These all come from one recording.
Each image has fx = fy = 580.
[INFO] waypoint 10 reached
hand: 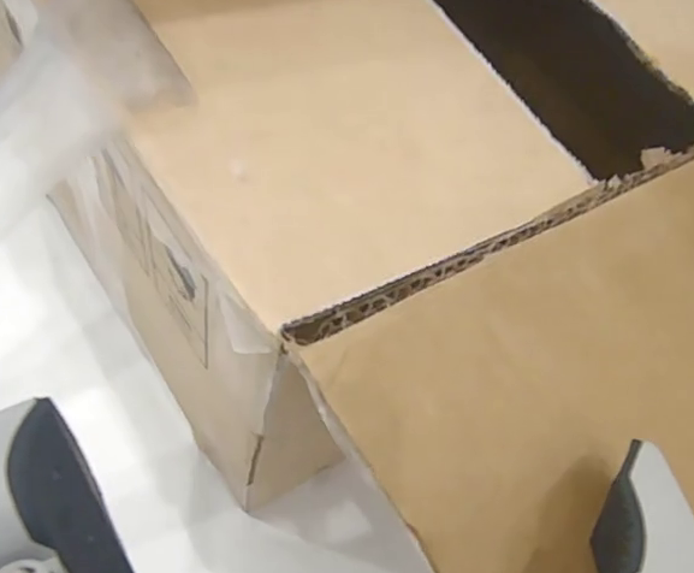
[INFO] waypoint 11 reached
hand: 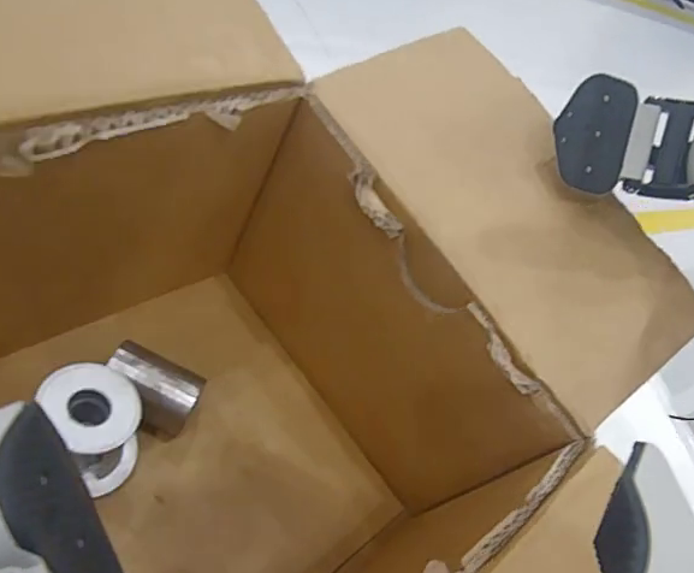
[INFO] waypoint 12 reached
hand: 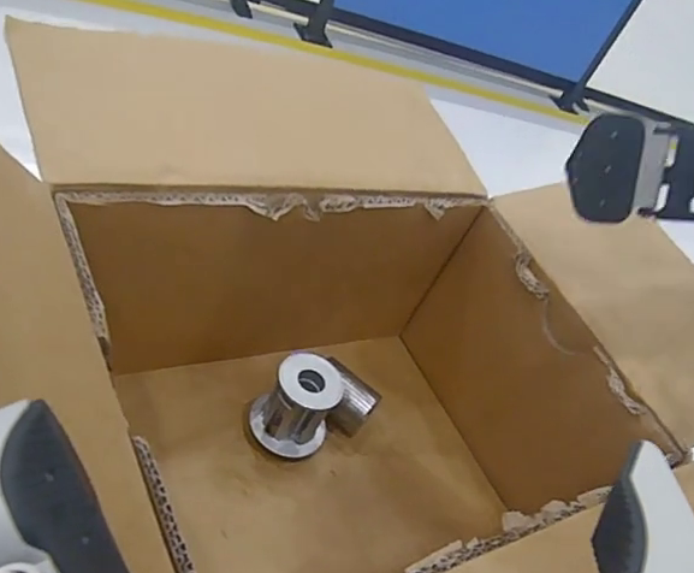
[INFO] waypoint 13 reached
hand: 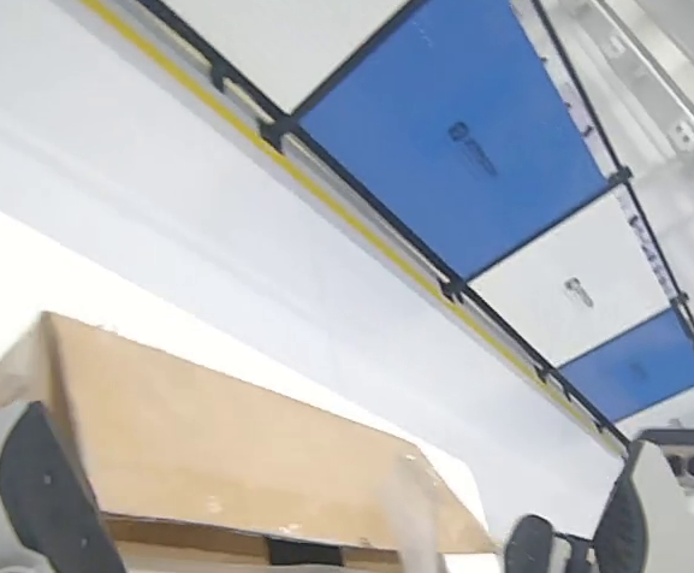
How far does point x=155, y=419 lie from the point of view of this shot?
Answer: ~23.6 centimeters
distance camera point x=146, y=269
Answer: ~154.1 centimeters
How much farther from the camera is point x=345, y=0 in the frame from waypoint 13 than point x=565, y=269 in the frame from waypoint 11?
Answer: 202.8 centimeters
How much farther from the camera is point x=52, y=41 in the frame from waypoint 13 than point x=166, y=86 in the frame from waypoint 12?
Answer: 139.7 centimeters
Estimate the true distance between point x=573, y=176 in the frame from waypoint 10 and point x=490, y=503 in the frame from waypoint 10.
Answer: ~9.6 centimeters
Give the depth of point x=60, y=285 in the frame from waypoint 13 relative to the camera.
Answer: ~48.1 centimeters
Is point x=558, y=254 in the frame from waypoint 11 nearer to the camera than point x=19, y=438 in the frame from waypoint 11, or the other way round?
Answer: point x=19, y=438 in the frame from waypoint 11
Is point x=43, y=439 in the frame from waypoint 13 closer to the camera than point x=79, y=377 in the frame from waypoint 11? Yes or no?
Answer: yes
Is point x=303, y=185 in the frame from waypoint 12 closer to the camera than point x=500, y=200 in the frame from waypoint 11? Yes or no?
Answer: no
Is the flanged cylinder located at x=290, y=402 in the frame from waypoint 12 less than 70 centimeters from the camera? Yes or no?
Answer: yes
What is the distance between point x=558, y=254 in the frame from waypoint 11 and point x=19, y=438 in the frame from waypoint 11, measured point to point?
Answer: ~27.0 centimeters
